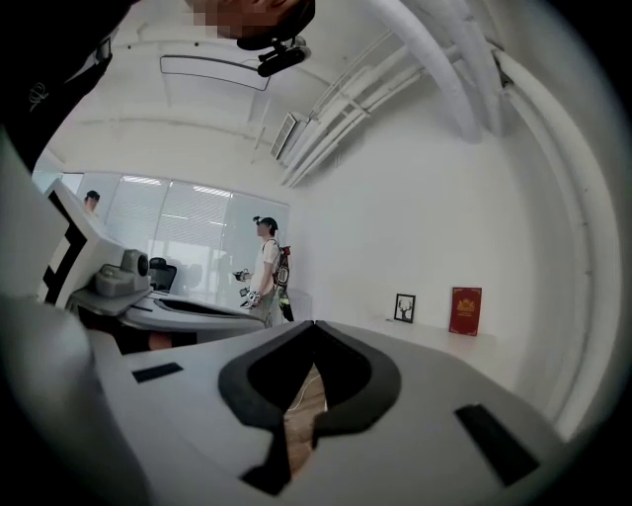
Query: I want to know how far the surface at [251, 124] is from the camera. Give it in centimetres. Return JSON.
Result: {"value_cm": 228}
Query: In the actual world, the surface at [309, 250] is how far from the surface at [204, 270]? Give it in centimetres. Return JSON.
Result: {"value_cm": 184}
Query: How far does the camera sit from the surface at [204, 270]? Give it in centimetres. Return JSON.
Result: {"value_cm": 217}
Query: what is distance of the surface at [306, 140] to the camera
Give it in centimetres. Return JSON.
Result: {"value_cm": 190}
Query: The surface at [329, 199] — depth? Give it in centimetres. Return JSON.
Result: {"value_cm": 219}
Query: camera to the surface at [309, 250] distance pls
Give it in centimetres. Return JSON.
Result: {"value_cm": 248}
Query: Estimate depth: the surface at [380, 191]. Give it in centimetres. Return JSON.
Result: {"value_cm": 135}
